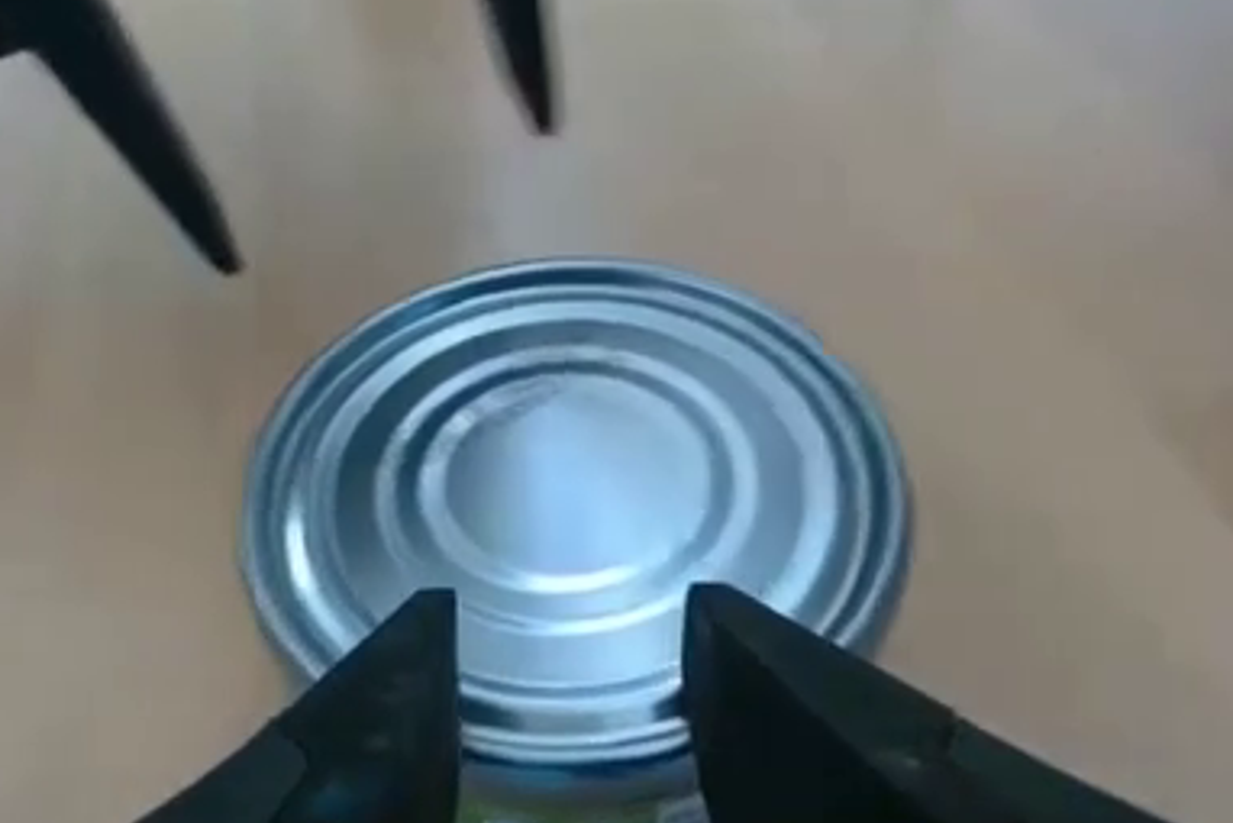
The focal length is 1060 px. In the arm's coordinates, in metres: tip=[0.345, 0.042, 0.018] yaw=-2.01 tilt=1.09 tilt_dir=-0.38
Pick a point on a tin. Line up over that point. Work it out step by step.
Tin: at (576, 521)
Where the gripper would land: (568, 698)
Error right in the image ≈ 0.002 m
Error up in the image ≈ 0.024 m
Image right, in the arm's axes = (cos(yaw), sin(yaw)) = (cos(-2.01), sin(-2.01)) = (-0.425, -0.905)
Image up, in the arm's axes = (-sin(yaw), cos(yaw)) = (0.905, -0.425)
Move = error right × image right + error up × image up = 0.002 × (-0.425, -0.905) + 0.024 × (0.905, -0.425) = (0.021, -0.012) m
Target = tip + move = (0.345, 0.042) + (0.021, -0.012) = (0.366, 0.030) m
Length of the move = √(0.021² + (-0.012)²) = 0.024 m
Already lined up (within 0.02 m)? 0.024 ≥ 0.02, so no
